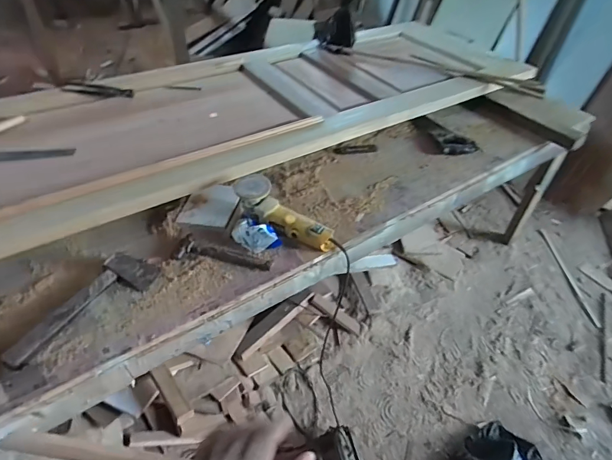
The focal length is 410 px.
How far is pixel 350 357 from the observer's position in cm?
174.9

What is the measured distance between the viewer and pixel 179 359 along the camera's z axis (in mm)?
1516

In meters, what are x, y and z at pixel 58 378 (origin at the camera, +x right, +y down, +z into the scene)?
(-0.470, 0.285, 0.828)

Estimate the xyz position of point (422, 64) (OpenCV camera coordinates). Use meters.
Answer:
(0.512, -0.719, 1.739)

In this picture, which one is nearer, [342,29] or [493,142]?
[493,142]

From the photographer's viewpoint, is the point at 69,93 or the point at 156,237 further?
the point at 69,93

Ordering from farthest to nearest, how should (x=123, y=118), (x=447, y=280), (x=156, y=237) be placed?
(x=447, y=280), (x=123, y=118), (x=156, y=237)

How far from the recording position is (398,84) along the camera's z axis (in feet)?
5.524

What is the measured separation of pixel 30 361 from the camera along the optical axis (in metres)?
0.845

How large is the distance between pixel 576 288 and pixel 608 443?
78.8 centimetres

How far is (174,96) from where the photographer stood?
1.533 metres

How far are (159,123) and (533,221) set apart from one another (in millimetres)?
2205

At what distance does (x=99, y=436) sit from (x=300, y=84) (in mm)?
1397

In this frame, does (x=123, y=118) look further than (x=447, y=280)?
No

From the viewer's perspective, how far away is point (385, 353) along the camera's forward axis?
1778mm

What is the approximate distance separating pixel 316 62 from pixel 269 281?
1.074m

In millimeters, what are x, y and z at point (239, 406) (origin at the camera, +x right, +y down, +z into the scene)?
(-246, 662, 1562)

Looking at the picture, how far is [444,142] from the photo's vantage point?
4.707 ft

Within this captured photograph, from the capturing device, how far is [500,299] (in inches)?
78.41

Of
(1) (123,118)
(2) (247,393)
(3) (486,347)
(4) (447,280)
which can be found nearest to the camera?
(1) (123,118)

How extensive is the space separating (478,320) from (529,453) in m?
0.612

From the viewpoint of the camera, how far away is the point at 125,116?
1.355m

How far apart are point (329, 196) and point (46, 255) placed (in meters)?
0.738
